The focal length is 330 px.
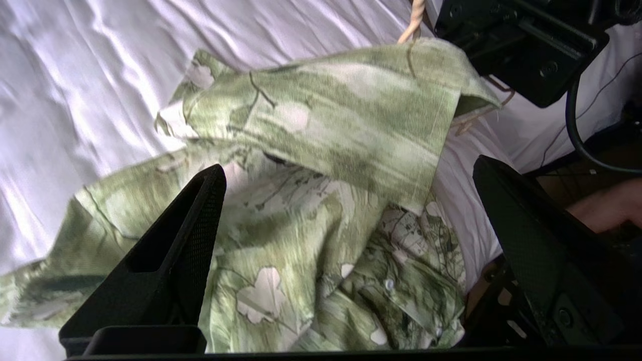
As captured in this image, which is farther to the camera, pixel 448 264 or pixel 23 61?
pixel 448 264

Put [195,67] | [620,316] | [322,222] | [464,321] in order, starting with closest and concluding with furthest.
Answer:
[620,316], [322,222], [195,67], [464,321]

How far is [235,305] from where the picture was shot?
256 mm

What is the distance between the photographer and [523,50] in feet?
0.69

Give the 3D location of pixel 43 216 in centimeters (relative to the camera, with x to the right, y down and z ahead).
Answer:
(-21.5, 2.4, 25.1)

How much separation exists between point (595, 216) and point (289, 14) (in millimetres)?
1268

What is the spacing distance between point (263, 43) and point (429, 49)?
323 mm

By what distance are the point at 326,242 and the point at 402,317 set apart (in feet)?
0.55

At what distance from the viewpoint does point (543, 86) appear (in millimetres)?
212

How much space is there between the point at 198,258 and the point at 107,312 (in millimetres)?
34

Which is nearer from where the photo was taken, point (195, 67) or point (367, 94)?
point (367, 94)

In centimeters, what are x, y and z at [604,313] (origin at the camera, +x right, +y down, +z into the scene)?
(6.5, 2.9, 7.5)

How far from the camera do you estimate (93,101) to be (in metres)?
0.30

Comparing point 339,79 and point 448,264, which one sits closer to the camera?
point 339,79

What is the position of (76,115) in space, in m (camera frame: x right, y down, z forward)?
(-0.223, -0.064, 0.295)

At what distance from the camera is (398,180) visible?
0.15 metres

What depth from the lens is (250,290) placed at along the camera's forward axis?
0.27 metres

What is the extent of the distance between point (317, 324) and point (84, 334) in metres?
0.27

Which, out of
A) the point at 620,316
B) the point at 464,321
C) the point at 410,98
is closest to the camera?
the point at 620,316

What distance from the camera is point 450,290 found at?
0.41m

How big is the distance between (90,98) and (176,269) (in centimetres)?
29.6

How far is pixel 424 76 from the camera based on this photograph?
0.14 m

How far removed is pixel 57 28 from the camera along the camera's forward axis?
31.3 centimetres
